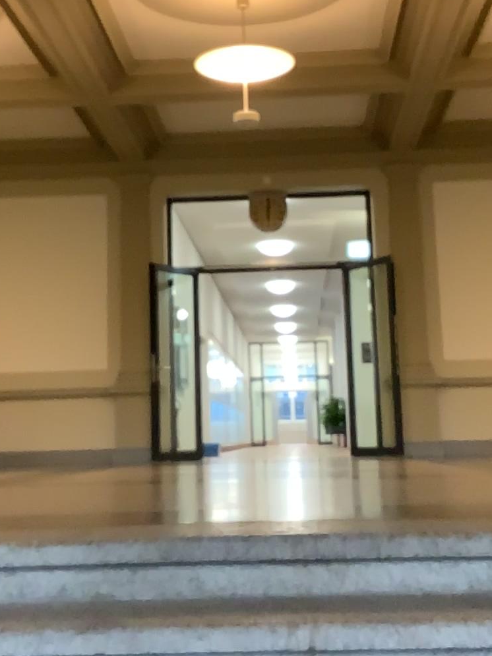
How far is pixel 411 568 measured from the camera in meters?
2.63

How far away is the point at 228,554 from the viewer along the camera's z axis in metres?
2.73

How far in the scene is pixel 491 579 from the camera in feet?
8.59

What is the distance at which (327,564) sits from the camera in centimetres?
267

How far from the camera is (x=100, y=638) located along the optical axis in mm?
2496

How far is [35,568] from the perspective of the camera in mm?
2712

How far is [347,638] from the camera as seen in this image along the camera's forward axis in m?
2.42
